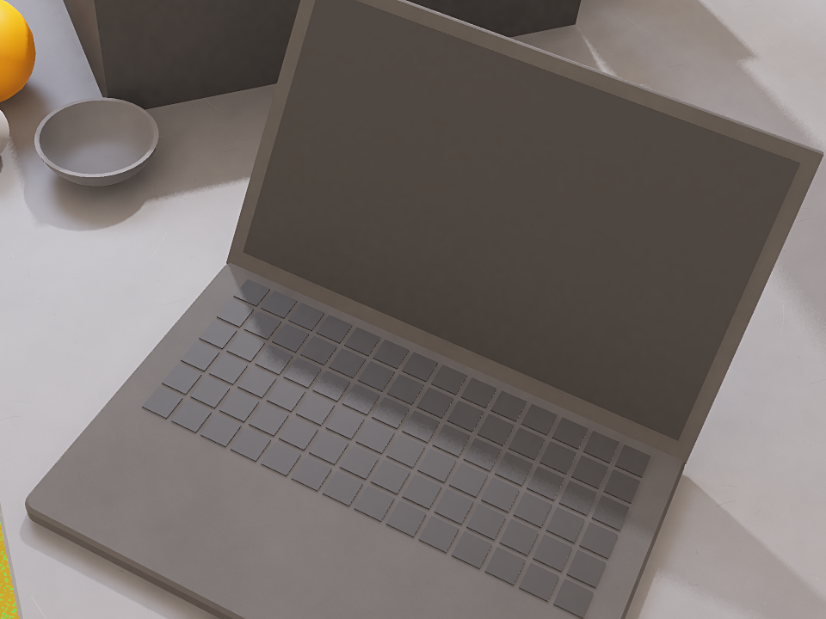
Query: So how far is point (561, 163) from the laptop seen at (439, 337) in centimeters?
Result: ~12.6cm.
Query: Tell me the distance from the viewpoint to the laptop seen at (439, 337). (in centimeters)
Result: ~67.6cm.
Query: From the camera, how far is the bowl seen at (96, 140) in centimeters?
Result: ~78.5cm.
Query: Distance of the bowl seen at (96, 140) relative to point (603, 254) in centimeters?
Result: ~36.6cm.
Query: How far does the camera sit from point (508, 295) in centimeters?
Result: ~65.7cm.
